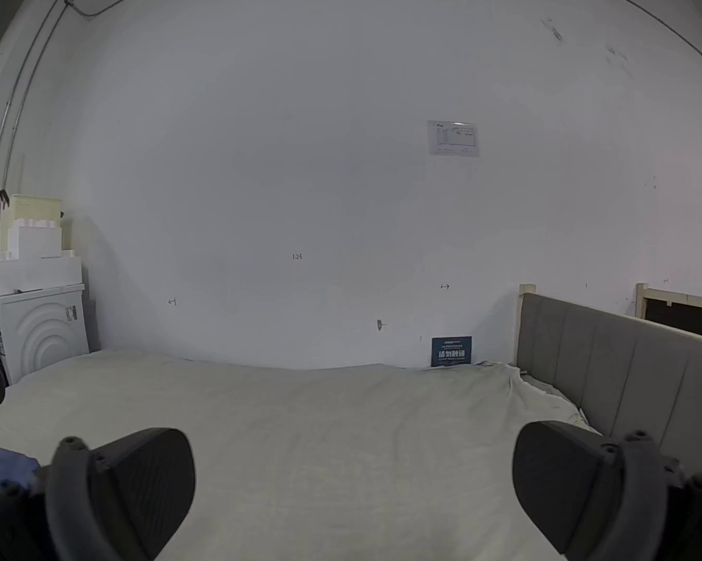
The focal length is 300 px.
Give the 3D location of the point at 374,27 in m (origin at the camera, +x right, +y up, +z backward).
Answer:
(0.106, 1.244, -1.118)

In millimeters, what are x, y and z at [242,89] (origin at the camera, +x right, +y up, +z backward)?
(-528, 915, -1183)

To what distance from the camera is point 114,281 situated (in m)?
1.303

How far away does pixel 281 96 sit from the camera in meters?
1.176

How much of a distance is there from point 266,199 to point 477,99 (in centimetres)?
106.1

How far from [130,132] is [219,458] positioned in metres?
1.692

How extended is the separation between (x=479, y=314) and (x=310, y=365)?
76.1 cm

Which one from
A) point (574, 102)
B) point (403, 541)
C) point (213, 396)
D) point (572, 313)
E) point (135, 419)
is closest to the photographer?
point (403, 541)

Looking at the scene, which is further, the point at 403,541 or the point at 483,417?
the point at 483,417

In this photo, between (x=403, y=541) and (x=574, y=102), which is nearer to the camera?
(x=403, y=541)

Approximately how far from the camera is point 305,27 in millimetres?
1136

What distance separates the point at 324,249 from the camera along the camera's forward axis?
47.88 inches

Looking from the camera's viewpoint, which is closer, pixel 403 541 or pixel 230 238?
pixel 403 541

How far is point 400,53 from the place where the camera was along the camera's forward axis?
44.28 inches

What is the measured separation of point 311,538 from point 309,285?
3.142 ft

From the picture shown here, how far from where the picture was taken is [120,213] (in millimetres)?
1273

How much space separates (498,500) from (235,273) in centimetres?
122.6

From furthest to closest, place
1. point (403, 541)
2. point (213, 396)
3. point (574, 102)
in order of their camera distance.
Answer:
point (574, 102) → point (213, 396) → point (403, 541)

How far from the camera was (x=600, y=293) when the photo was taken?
1.142m

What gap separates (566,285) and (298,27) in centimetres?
182.5

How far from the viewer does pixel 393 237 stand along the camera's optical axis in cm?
119.6

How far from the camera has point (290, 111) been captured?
1.180 meters

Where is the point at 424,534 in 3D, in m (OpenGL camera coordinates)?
(0.118, -0.421, -0.364)
